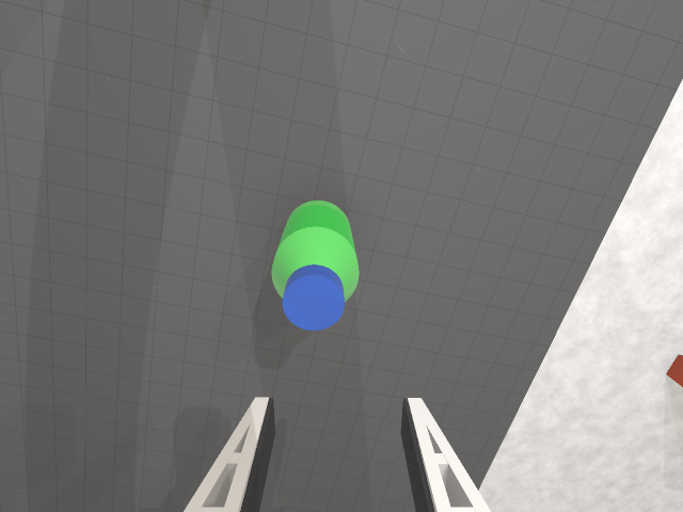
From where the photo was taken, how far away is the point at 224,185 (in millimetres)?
276

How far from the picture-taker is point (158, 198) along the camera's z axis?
278 mm

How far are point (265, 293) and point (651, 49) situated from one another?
0.320m

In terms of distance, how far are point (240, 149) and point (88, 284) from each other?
0.534 ft

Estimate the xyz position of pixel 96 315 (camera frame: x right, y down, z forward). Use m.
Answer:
(-0.198, 0.048, 0.310)

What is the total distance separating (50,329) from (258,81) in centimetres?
25.9

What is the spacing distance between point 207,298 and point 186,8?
0.200 metres

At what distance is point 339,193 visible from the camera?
0.282 m

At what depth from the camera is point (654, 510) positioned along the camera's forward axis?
1.655 metres

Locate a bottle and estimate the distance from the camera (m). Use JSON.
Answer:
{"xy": [315, 266], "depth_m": 0.189}

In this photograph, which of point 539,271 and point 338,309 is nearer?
point 338,309

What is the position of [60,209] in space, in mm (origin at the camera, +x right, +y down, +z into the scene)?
(-204, -34, 278)

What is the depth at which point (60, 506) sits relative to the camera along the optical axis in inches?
15.09

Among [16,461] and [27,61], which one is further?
[16,461]

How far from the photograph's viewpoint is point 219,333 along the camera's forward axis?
0.320 metres

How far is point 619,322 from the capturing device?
1307mm

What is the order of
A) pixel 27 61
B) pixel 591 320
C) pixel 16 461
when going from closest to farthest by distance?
1. pixel 27 61
2. pixel 16 461
3. pixel 591 320

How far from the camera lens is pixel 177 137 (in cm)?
26.4
